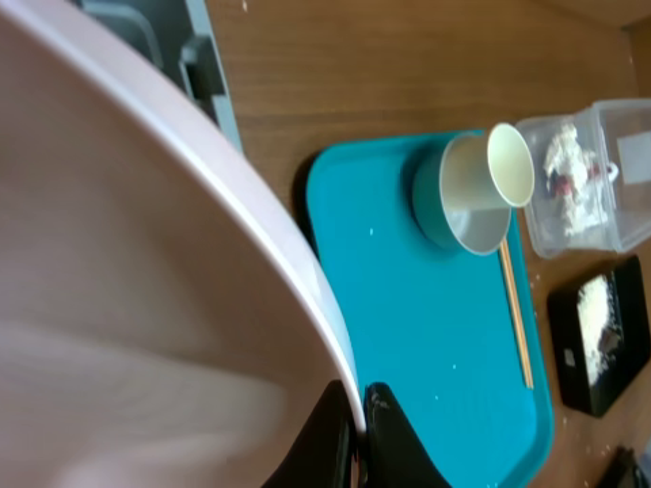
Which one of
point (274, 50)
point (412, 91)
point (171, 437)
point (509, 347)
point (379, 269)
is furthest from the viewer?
point (509, 347)

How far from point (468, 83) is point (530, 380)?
376 mm

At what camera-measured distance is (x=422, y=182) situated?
1.344 ft

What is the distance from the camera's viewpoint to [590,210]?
0.610 metres

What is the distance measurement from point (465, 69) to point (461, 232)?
0.217 m

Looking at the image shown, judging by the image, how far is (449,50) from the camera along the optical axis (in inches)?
19.59

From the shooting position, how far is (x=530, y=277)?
0.565 meters

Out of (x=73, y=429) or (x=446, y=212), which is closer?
(x=73, y=429)

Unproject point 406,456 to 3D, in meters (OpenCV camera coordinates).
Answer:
(0.011, 0.030, 0.061)

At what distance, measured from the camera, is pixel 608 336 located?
27.17 inches

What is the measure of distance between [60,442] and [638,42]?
116.7cm

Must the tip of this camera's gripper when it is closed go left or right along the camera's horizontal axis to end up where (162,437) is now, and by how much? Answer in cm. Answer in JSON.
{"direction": "left", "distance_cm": 5.7}

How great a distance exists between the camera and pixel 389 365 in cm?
39.5

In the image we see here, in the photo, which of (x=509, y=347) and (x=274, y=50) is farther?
(x=509, y=347)

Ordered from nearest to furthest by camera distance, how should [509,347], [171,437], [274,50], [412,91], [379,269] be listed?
1. [171,437]
2. [274,50]
3. [379,269]
4. [412,91]
5. [509,347]

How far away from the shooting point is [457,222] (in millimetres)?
424

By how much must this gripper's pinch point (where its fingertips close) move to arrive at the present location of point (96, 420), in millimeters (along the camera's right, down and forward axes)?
(-76, 21, 45)

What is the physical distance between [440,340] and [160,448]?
344 mm

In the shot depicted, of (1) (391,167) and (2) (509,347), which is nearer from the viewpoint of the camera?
(1) (391,167)

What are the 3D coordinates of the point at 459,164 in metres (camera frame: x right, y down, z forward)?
(0.118, -0.070, 0.381)

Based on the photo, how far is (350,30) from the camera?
406 mm

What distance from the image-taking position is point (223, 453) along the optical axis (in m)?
0.138

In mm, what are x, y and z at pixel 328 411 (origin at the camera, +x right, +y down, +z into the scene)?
(1, 29, 76)

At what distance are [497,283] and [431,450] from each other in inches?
8.08

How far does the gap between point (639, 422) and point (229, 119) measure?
92.0cm

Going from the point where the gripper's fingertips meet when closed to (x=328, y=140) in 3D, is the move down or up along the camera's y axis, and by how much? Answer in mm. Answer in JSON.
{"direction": "up", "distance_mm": 123}

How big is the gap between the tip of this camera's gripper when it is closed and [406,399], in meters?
0.337
